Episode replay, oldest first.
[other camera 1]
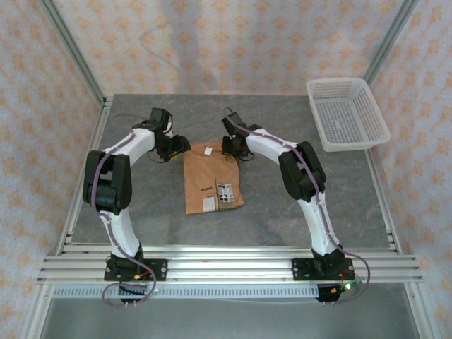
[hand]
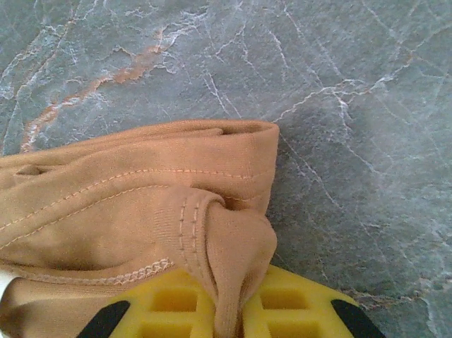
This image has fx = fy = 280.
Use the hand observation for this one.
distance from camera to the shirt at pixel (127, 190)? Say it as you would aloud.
eighty-eight millimetres
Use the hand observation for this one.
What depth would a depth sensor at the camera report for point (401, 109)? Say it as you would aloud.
seventy-six millimetres
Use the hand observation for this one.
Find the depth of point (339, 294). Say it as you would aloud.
sixty-seven millimetres
